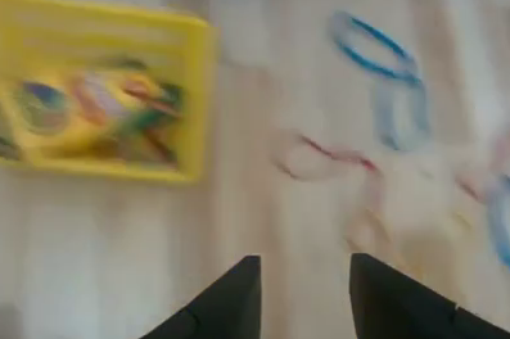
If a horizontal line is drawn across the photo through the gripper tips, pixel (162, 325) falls below it.
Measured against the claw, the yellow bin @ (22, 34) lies left.
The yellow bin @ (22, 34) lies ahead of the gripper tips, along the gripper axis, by 198 millimetres.
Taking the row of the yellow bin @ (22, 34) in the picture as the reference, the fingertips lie below it.
